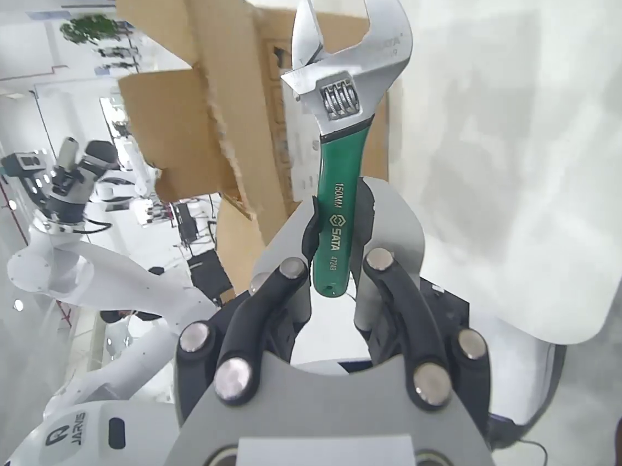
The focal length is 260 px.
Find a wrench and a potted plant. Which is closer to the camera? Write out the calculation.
Wrench: at (349, 102), depth ~ 10.8 cm
Potted plant: at (88, 27), depth ~ 431.7 cm
Depths: 10.8 < 431.7
Closer: wrench
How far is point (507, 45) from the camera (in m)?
0.202
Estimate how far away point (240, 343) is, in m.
0.066
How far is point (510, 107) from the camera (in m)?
0.215
